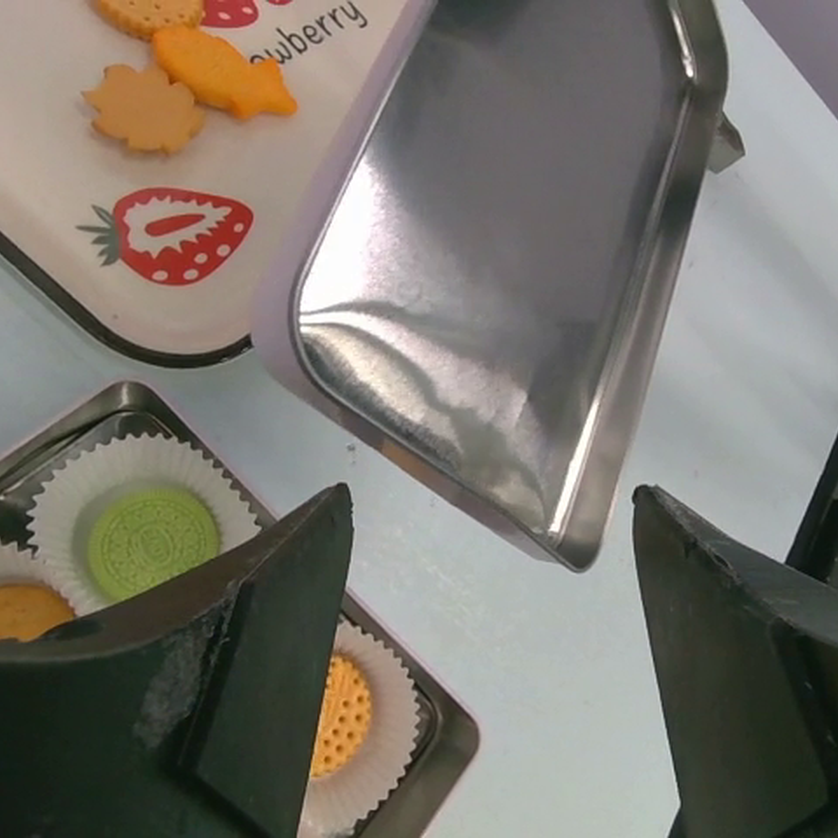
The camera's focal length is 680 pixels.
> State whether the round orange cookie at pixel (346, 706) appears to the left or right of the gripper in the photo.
Left
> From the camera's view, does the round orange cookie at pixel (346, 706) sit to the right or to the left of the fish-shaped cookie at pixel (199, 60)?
Right
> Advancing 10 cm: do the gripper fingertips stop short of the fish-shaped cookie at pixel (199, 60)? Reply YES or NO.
YES
